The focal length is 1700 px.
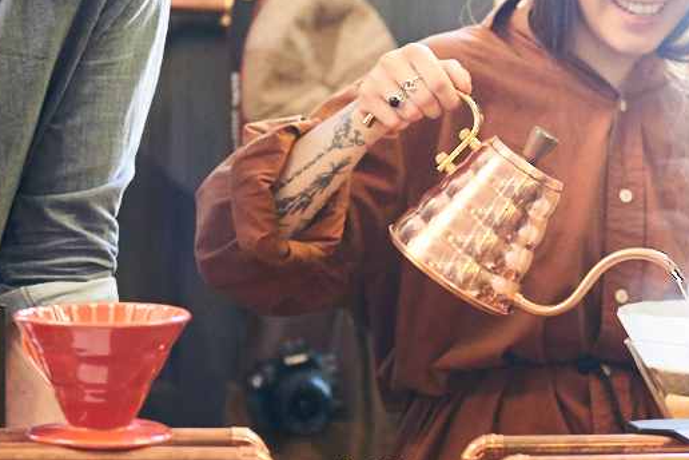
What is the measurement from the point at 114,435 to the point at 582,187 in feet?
3.71

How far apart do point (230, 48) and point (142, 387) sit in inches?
89.2

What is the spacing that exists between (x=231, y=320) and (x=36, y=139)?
1.46m

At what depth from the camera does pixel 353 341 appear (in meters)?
3.64

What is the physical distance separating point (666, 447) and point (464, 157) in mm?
439

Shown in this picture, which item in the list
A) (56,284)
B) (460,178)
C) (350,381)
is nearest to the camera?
(460,178)

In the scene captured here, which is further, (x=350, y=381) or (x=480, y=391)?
(x=350, y=381)

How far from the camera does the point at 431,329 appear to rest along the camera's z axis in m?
2.30

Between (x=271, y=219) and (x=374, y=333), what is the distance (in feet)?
1.18

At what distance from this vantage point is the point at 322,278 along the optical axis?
2242 mm

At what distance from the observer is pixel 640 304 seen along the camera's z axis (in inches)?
71.9

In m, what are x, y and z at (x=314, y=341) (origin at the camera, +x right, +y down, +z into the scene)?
(-0.06, 0.24, 3.66)

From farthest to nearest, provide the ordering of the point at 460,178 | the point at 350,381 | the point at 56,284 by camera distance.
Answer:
1. the point at 350,381
2. the point at 56,284
3. the point at 460,178

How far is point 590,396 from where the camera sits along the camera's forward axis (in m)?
2.28

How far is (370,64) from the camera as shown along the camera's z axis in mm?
3595

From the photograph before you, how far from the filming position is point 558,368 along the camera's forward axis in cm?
229

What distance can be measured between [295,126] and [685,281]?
2.01ft

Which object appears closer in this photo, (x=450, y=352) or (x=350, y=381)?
(x=450, y=352)

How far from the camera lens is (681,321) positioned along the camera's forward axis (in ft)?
5.53

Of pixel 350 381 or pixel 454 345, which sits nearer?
pixel 454 345

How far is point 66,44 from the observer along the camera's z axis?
7.58 feet

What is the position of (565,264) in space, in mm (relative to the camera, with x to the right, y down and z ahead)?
(305, 47, 2330)

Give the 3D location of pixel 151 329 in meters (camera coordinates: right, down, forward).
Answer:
(-0.15, 0.08, 1.39)
